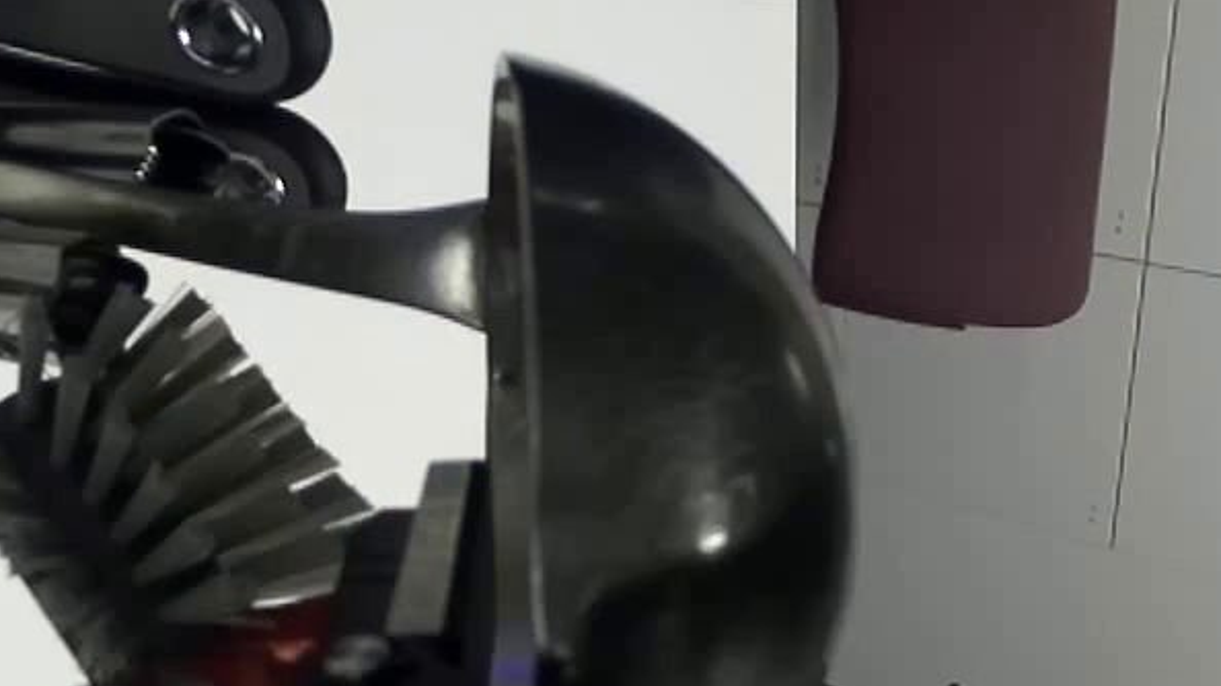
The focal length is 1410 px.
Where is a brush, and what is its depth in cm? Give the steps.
Position in the image: (163, 502)
Edges: (13, 567), (265, 379)
Size in pixels = √((265 - 13)² + (567 - 379)²) = 314 px
Real size ≈ 3.9 cm
Distance = focal length · real size / size in pixels = 1410 · 3.9 / 314 = 17.5 cm
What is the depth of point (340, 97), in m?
0.496
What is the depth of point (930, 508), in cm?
185.6
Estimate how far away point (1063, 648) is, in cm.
182.9
